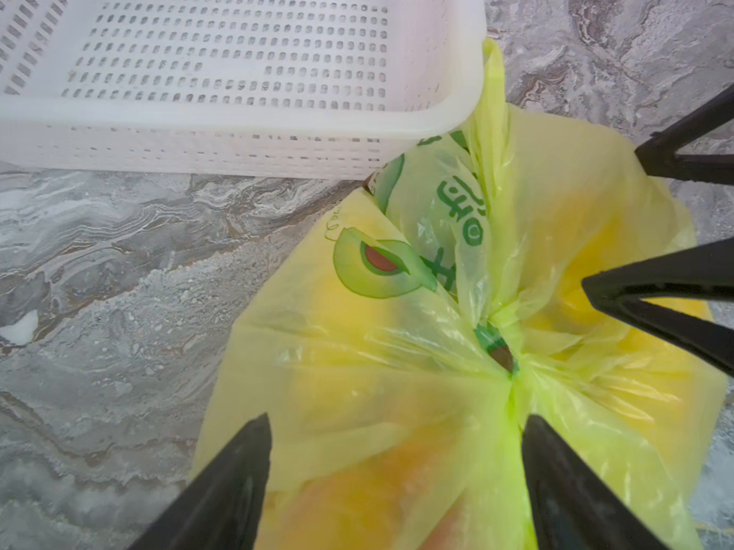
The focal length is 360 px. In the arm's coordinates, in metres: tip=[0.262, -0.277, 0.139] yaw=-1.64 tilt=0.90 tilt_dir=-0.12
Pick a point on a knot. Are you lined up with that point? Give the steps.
Knot: pixel (503, 359)
Going straight down, the gripper lands at: (388, 432)
Offset right in the image ≈ 0.047 m
Offset up in the image ≈ 0.023 m
Image right, in the arm's axes = (cos(yaw), sin(yaw)) = (cos(-1.64), sin(-1.64)) = (-0.069, -0.998)
Image up, in the arm's axes = (-sin(yaw), cos(yaw)) = (0.998, -0.069)
Move = offset right × image right + offset up × image up = 0.047 × (-0.069, -0.998) + 0.023 × (0.998, -0.069) = (0.020, -0.048) m
New position = tip + move = (0.262, -0.277) + (0.020, -0.048) = (0.282, -0.325) m
Distance to move = √(0.020² + (-0.048)²) = 0.052 m
Lined up (within 0.02 m)? 0.052 ≥ 0.02, so no
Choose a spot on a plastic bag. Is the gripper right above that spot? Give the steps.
Plastic bag: pixel (359, 359)
Going straight down, the gripper lands at: (388, 432)
Offset right in the image ≈ -0.010 m
Offset up in the image ≈ 0.021 m
Image right, in the arm's axes = (cos(yaw), sin(yaw)) = (cos(-1.64), sin(-1.64)) = (-0.069, -0.998)
Image up, in the arm's axes = (-sin(yaw), cos(yaw)) = (0.998, -0.069)
Move = offset right × image right + offset up × image up = -0.010 × (-0.069, -0.998) + 0.021 × (0.998, -0.069) = (0.022, 0.009) m
New position = tip + move = (0.262, -0.277) + (0.022, 0.009) = (0.284, -0.268) m
Distance to move = √(0.022² + 0.009²) = 0.024 m
Lined up (within 0.02 m)? 0.024 ≥ 0.02, so no
